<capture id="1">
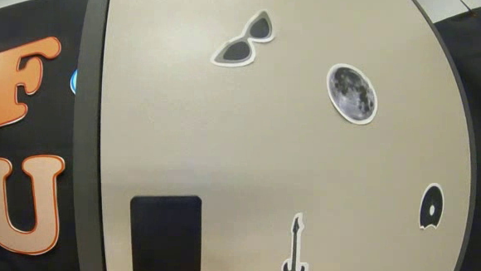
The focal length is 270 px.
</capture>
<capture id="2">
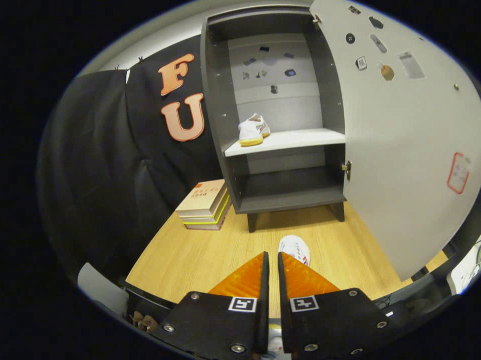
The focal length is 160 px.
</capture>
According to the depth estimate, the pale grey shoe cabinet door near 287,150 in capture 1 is 15.6 cm from the camera.
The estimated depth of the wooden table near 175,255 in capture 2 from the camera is 48.1 cm.
